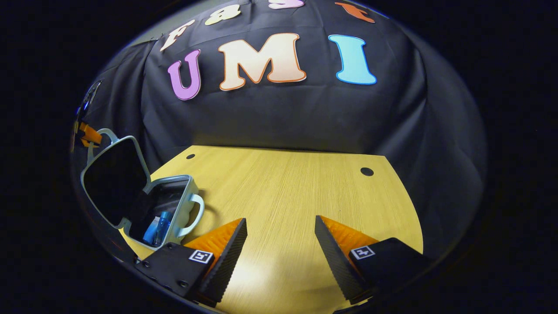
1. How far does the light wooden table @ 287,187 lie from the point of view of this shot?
Approximately 0.440 meters
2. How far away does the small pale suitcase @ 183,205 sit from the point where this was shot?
Approximately 0.304 meters
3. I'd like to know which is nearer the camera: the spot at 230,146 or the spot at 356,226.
The spot at 356,226
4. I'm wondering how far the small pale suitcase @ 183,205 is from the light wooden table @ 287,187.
Approximately 0.326 meters
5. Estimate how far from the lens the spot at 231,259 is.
Approximately 0.082 meters
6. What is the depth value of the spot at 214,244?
Approximately 0.087 meters
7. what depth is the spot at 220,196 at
Approximately 0.421 meters
